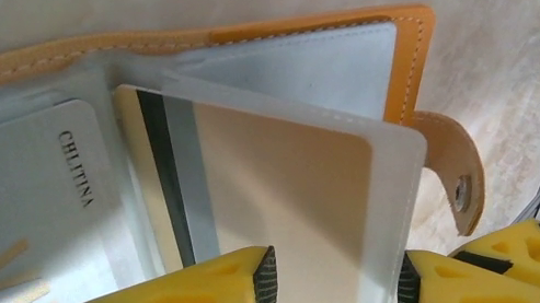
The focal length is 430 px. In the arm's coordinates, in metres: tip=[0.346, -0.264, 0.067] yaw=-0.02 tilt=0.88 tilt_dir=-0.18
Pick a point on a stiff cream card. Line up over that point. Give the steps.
Stiff cream card: pixel (286, 207)
Where the gripper would land: (323, 258)
Gap right in the image ≈ -0.001 m
Gap up in the image ≈ 0.011 m
Image right, in the arm's axes = (cos(yaw), sin(yaw)) = (cos(-0.02), sin(-0.02)) = (1.000, -0.020)
Image up, in the arm's axes = (-sin(yaw), cos(yaw)) = (0.020, 1.000)
Move = gap right · image right + gap up · image up = -0.001 · (1.000, -0.020) + 0.011 · (0.020, 1.000) = (-0.001, 0.011) m
Goal = tip + move = (0.346, -0.264) + (-0.001, 0.011) = (0.345, -0.253) m
Length of the move = √((-0.001)² + 0.011²) = 0.011 m
Lined up already (within 0.02 m)? 0.011 < 0.02, so yes
